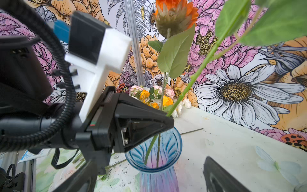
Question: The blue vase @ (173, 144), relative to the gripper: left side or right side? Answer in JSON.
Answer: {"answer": "right"}

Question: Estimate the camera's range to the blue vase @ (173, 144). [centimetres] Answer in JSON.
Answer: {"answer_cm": 19.8}

